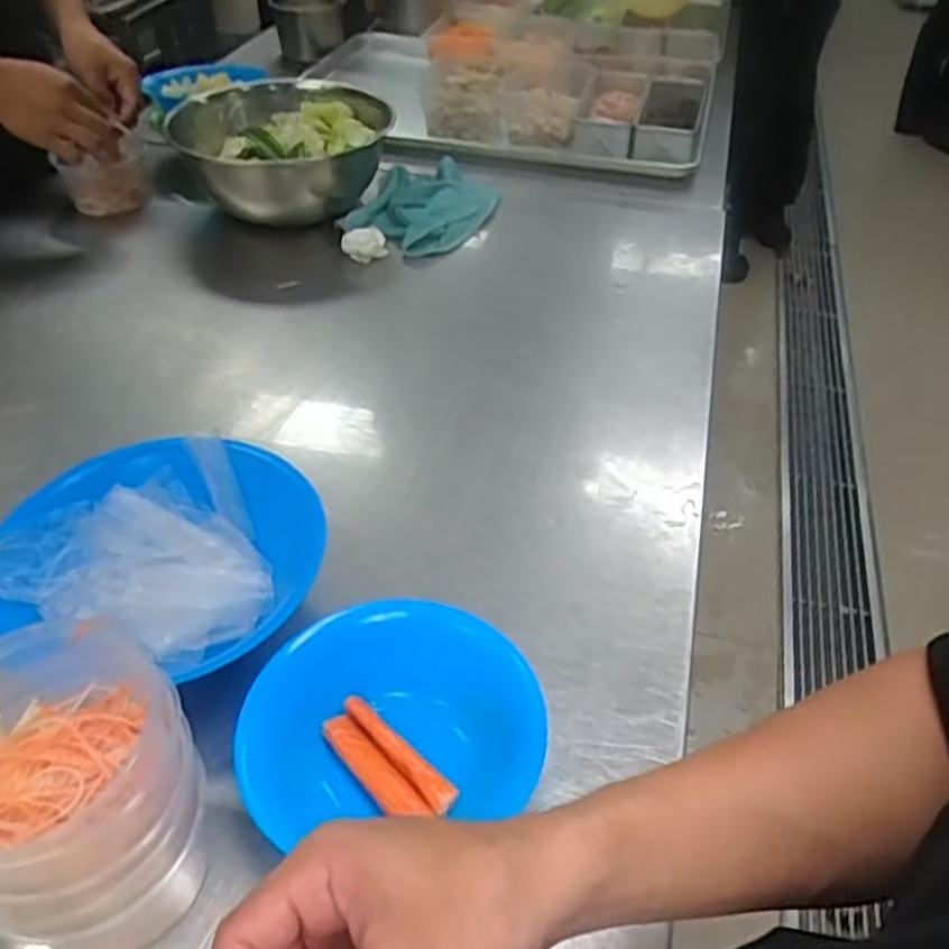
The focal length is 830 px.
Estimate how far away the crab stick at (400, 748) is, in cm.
50.5
